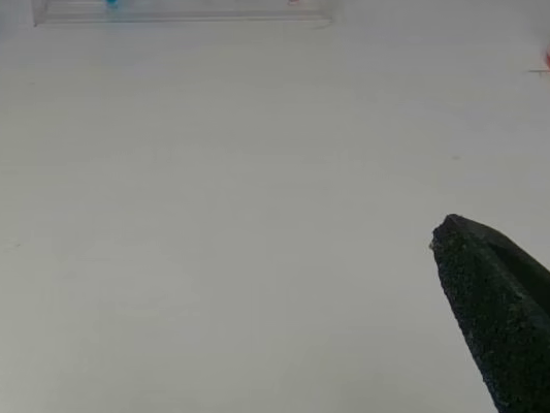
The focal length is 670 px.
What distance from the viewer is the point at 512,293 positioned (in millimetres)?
107

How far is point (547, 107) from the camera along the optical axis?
1.538 feet

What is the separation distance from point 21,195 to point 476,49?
0.35 m

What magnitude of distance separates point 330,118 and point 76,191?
0.558 feet

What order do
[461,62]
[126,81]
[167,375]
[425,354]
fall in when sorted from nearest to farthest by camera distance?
[167,375], [425,354], [126,81], [461,62]

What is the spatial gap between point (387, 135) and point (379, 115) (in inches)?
0.99

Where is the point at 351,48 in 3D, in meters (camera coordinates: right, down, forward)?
(0.052, -0.115, 0.522)

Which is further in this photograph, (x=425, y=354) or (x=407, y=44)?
(x=407, y=44)

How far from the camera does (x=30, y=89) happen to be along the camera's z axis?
43.3 centimetres

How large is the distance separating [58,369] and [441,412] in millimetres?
149

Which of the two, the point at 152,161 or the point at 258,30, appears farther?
the point at 258,30

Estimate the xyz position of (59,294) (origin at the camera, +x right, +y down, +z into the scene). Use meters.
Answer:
(-0.097, 0.040, 0.288)

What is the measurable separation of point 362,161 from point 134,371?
19.5cm

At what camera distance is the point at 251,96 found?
448mm

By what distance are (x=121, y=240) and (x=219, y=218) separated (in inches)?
2.07

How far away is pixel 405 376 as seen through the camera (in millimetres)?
278

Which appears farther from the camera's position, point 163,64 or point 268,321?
point 163,64

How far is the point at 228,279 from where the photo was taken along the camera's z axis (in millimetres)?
309

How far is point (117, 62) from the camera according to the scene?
47.5 centimetres

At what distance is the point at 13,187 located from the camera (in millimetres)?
347

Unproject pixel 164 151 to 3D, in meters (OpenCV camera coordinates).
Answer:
(-0.065, -0.032, 0.389)

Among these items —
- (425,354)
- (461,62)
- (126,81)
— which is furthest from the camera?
(461,62)

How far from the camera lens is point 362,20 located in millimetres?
566
